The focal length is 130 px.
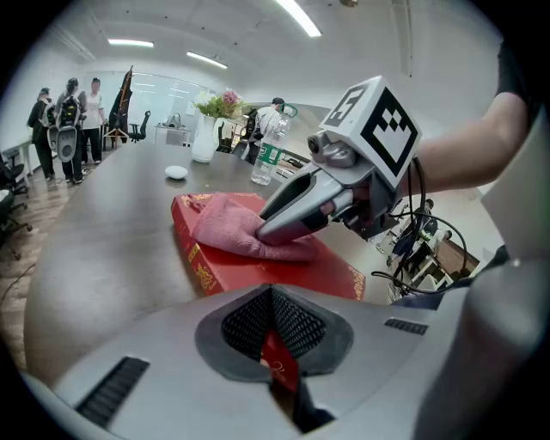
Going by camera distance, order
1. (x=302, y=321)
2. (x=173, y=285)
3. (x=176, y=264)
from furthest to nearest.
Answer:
1. (x=176, y=264)
2. (x=173, y=285)
3. (x=302, y=321)

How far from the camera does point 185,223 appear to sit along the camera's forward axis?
5.47 inches

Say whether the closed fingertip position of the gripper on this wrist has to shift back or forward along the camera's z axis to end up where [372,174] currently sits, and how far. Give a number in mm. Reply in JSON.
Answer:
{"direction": "back", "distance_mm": 30}

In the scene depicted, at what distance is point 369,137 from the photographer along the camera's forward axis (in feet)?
0.219

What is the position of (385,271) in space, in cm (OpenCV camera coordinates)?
(35.9, 16.4, 31.1)

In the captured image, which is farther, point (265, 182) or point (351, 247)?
point (265, 182)

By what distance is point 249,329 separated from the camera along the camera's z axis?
0.076m

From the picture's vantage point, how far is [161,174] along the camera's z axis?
310 millimetres

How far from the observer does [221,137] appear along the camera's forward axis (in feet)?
8.916

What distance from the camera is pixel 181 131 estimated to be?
2721mm

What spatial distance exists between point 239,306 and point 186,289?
8.8 cm

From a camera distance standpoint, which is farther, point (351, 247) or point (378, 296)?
point (351, 247)

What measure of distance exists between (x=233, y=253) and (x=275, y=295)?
2.42 inches

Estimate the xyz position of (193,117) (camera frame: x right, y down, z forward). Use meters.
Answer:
(-2.509, -3.343, 3.189)

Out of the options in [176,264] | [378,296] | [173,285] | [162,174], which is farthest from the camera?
[162,174]

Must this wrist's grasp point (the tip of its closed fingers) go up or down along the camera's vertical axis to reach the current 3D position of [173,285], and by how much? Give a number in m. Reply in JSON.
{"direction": "down", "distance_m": 0.020}

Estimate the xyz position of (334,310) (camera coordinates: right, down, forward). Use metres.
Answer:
(0.039, 0.056, 0.066)

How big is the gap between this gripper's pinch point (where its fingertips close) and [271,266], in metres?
0.028

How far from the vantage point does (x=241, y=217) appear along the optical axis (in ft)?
0.456

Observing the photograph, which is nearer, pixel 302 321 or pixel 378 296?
pixel 302 321

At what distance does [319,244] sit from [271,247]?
100 millimetres

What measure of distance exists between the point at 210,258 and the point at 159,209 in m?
0.182

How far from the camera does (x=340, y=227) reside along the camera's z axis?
1.536ft

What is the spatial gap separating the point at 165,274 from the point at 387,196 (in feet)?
0.797

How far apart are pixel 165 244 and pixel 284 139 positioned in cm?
51.5

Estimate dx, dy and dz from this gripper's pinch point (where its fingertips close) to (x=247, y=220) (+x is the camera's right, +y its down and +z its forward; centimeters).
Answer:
(-3.3, -5.3, 3.1)

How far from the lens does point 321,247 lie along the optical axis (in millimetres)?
199
